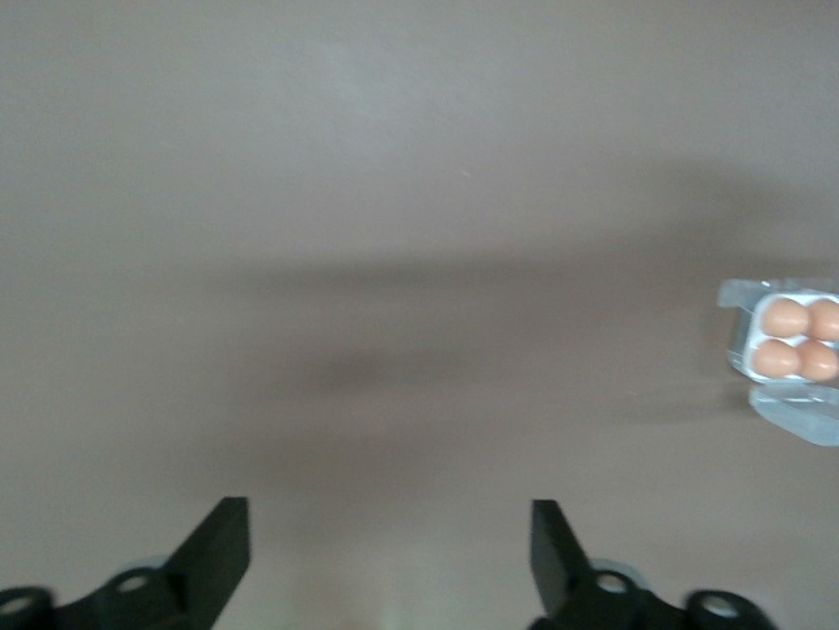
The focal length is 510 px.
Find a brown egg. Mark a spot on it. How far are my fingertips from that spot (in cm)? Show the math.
Where the fingertips would meet: at (391, 513), depth ≈ 16.4 cm
Brown egg: at (784, 315), depth ≈ 52.7 cm
Forward = object depth − fingertip depth = 52.7 − 16.4 = 36.3 cm
Right of the fingertips ≈ 38.8 cm
Down from the fingertips ≈ -6.7 cm
Straight-line distance = √(forward² + right² + down²) = √(36.3² + 38.8² + (-6.7)²) = 53.6 cm
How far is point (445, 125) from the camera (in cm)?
47.6
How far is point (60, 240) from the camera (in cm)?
47.2
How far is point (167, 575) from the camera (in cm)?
11.4
